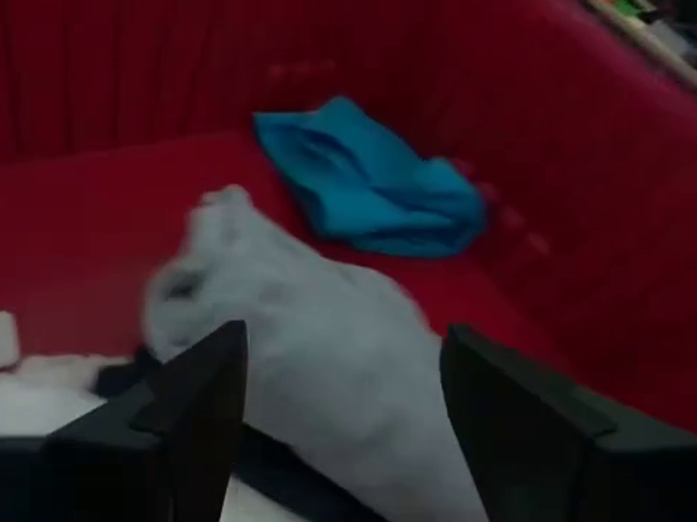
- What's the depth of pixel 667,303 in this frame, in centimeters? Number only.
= 35.4
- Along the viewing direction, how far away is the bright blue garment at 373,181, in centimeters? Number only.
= 38.6
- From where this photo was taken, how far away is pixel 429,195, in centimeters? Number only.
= 39.0
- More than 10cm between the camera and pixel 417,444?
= Yep.
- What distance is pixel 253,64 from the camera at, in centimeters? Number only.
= 38.3
